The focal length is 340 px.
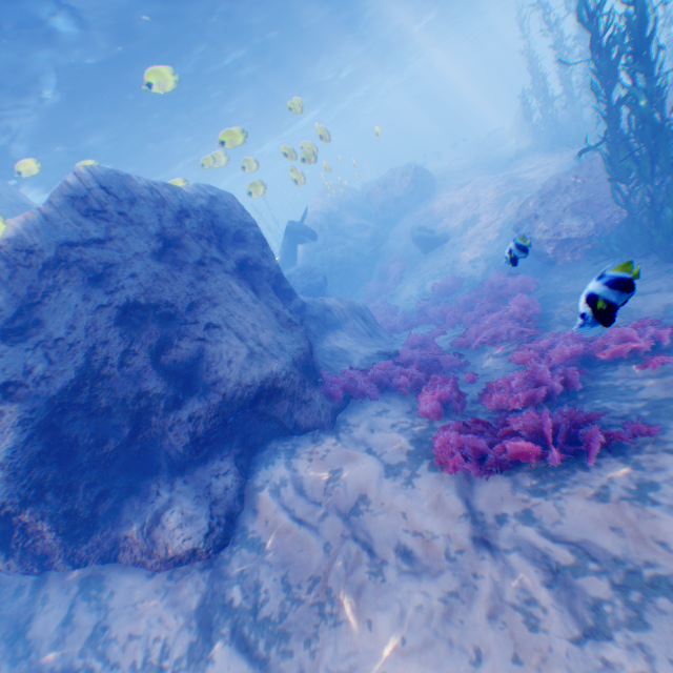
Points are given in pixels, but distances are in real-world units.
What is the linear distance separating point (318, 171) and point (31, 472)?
7694 cm

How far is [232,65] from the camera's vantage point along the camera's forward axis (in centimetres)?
1858

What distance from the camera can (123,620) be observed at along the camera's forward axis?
17.4 feet

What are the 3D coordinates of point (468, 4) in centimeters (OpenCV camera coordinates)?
(1256, -3158, 3203)

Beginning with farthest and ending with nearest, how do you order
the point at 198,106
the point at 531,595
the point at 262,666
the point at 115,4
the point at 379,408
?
the point at 198,106
the point at 115,4
the point at 379,408
the point at 262,666
the point at 531,595

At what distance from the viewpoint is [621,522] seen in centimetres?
354

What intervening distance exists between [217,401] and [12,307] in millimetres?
3635

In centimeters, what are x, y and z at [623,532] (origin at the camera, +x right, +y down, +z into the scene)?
(295, 202, 346)

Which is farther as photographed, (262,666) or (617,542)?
(262,666)

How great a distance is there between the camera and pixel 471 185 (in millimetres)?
20141

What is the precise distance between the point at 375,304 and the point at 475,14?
39759 mm

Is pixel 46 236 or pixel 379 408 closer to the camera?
pixel 46 236

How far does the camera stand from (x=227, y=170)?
3969 cm

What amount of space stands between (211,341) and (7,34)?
1187cm

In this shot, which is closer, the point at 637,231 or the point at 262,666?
the point at 262,666

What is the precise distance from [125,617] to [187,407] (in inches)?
131

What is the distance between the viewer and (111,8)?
11.1 m

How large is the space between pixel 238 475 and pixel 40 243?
17.6 feet

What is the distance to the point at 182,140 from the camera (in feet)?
79.3

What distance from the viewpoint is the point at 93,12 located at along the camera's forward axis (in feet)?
35.5

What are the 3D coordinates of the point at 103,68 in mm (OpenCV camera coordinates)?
(-9258, -10637, 13375)

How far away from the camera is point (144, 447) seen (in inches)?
254

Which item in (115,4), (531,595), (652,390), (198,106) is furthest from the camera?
(198,106)
